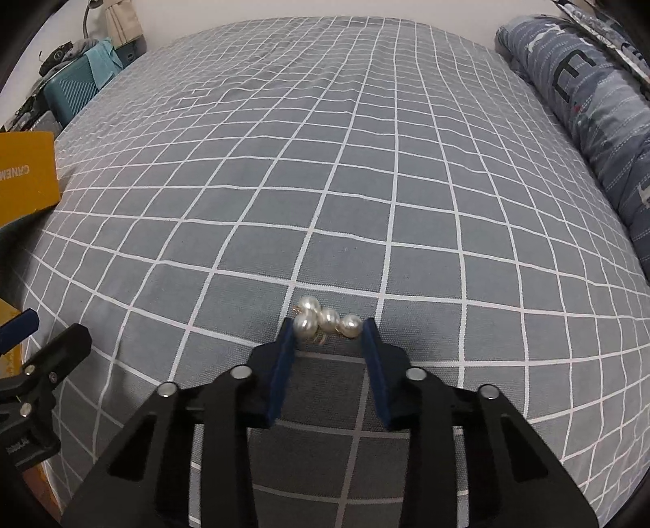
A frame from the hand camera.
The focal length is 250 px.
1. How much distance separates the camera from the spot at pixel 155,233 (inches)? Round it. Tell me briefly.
That's 6 inches.
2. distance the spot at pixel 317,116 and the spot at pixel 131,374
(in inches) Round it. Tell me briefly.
It's about 11 inches.
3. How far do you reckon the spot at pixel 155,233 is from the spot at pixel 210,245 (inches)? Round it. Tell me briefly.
I get 2 inches.
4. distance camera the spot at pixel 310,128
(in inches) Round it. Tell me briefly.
About 9 inches.
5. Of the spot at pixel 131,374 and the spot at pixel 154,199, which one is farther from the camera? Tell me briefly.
That's the spot at pixel 154,199.
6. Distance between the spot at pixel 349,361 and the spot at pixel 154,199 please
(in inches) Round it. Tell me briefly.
Just about 8 inches.
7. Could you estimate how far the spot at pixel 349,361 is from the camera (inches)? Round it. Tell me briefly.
About 4 inches.
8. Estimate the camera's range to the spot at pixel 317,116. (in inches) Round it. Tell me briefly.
The depth is 10 inches.
